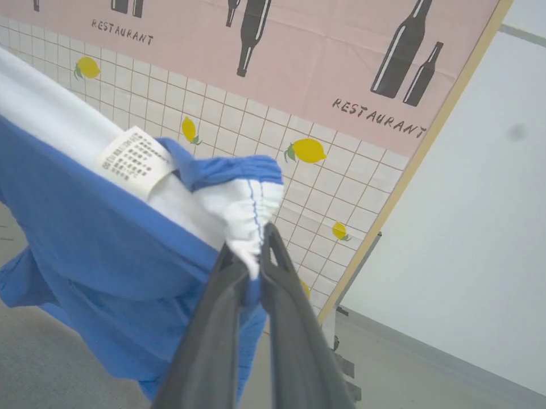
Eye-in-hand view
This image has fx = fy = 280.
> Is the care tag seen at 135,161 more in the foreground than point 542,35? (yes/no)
Yes
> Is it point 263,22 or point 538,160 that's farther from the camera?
point 538,160
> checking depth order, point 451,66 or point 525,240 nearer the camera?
point 451,66
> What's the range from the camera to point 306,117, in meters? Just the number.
0.578
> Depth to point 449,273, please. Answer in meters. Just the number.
0.776
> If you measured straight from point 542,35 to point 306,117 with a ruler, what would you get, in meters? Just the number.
0.464
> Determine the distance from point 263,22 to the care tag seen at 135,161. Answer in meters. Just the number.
0.536
